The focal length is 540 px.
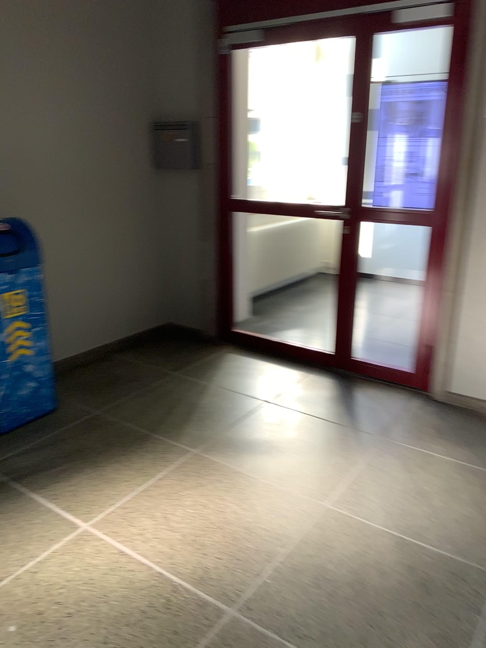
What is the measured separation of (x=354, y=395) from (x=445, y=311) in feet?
2.41

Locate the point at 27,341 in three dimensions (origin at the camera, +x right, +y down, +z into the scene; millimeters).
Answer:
(-1139, 103, 2844)

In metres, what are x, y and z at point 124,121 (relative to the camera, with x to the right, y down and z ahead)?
(-0.83, -1.39, 3.74)

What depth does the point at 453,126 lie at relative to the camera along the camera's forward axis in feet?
9.42

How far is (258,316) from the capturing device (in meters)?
4.92

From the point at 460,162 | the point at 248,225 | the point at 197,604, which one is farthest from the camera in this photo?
the point at 248,225

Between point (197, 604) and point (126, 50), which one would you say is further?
point (126, 50)

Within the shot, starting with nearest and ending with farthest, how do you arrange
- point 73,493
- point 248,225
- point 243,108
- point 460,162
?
1. point 73,493
2. point 460,162
3. point 243,108
4. point 248,225

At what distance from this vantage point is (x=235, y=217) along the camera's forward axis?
416 centimetres

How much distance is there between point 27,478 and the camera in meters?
2.45

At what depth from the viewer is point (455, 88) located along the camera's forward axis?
2.83m

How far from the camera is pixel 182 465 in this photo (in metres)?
2.56

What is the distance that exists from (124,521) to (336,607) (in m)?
0.89

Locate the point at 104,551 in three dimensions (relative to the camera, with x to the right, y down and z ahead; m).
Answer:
(-0.52, 0.86, 2.01)

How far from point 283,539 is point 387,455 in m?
0.82

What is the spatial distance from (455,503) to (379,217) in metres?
1.74

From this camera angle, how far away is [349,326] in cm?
365

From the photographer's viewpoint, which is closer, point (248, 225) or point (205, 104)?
point (205, 104)

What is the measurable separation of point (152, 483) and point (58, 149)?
2.15m

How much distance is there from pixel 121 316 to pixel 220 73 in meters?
1.86

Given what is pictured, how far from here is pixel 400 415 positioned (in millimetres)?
3074

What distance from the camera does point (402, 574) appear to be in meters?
1.92

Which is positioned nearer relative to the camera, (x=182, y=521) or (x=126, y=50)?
(x=182, y=521)
